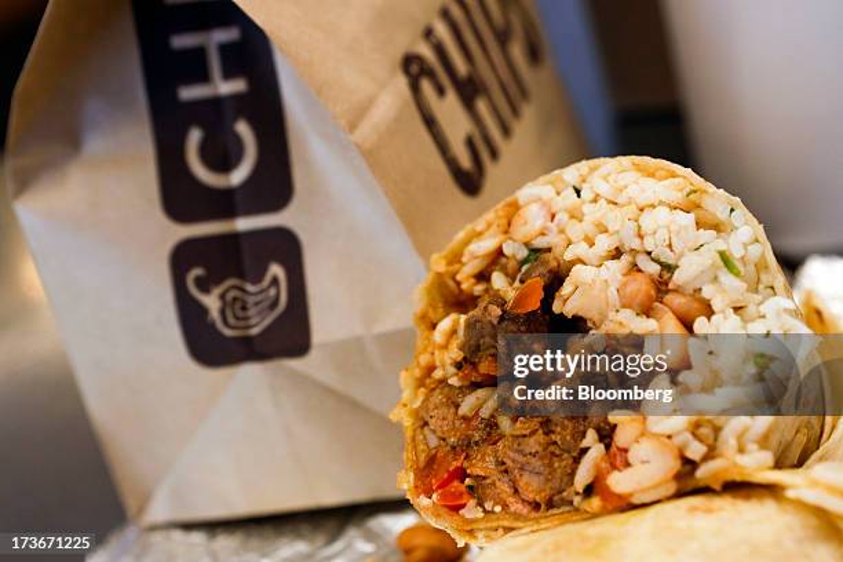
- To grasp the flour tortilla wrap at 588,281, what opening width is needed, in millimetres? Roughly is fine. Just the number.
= 87
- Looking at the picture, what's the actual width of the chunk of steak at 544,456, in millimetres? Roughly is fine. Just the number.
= 18
